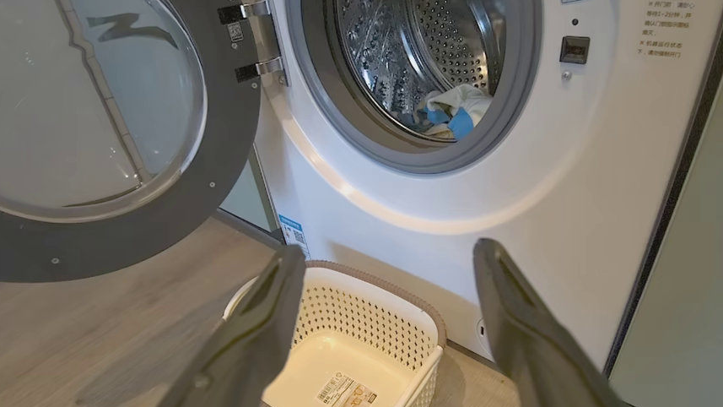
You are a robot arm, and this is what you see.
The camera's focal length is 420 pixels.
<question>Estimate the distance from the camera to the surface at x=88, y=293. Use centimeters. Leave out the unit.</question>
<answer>94.2</answer>
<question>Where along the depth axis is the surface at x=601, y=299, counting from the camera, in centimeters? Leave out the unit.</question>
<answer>41.6</answer>
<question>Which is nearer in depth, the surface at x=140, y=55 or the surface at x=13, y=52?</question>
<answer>surface at x=13, y=52</answer>
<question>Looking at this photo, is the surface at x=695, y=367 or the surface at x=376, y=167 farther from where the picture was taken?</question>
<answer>surface at x=376, y=167</answer>
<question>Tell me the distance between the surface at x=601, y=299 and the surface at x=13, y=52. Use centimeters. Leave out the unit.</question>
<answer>64.4</answer>
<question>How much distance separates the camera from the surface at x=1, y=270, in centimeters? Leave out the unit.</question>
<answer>46.1</answer>
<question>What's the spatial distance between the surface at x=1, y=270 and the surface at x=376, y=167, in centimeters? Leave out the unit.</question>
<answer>44.9</answer>
